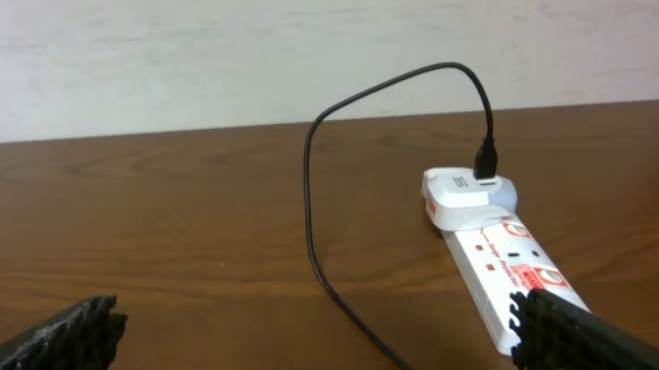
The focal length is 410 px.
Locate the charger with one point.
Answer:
[457,196]

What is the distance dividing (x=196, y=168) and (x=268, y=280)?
0.235m

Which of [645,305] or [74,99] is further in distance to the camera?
[74,99]

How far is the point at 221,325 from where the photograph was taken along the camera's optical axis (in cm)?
29.9

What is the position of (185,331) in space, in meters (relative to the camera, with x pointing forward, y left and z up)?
(0.295, 0.107, -0.109)

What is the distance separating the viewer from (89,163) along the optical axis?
54.9 cm

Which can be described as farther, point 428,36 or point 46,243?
point 428,36

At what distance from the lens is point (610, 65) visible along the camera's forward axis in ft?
2.005

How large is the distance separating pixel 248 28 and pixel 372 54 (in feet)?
0.578

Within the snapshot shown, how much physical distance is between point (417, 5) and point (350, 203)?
0.305 m

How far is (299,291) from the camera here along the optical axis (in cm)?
32.3

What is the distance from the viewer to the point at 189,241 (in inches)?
15.22

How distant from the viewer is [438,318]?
294 mm

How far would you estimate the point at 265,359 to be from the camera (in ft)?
0.893

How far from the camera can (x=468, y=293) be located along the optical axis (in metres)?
0.312

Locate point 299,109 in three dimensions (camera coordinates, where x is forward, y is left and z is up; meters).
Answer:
(0.612, 0.046, 0.114)

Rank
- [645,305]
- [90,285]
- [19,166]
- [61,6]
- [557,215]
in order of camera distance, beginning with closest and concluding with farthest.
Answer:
1. [645,305]
2. [90,285]
3. [557,215]
4. [61,6]
5. [19,166]

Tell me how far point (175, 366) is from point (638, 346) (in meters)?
0.272
